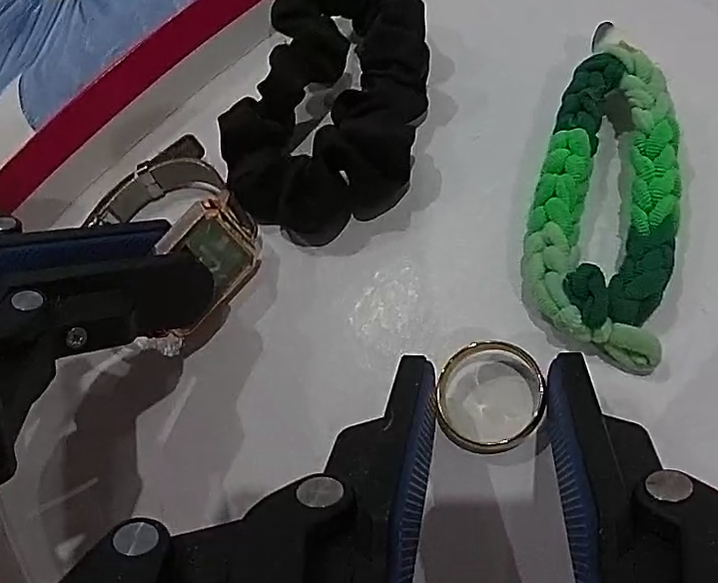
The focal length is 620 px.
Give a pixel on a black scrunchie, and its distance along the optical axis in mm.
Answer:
(334, 111), 161 mm

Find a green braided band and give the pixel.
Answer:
[608,201]

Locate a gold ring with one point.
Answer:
[488, 395]

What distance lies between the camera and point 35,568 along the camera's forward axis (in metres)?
0.148

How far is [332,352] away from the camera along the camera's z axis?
0.483 ft

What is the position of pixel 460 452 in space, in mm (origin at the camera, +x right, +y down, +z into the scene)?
(20, 34, 126)

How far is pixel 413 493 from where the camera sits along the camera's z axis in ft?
0.305

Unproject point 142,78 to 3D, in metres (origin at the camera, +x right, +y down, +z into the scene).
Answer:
(-0.077, -0.069, 0.192)

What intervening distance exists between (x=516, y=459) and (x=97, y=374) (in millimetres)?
118

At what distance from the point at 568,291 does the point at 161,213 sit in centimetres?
12.4

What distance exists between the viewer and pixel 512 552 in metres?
0.115

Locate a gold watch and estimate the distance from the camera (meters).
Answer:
(214, 246), 0.154 meters

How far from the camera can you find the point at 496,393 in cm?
13.0

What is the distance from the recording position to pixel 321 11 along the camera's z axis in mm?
175

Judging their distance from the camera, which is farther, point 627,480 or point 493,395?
point 493,395

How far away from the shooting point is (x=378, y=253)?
0.506ft

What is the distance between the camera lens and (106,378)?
0.165 m

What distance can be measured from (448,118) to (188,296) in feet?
0.278

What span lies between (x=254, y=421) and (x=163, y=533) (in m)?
0.068

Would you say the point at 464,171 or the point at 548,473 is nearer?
the point at 548,473

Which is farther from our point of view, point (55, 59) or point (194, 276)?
point (55, 59)
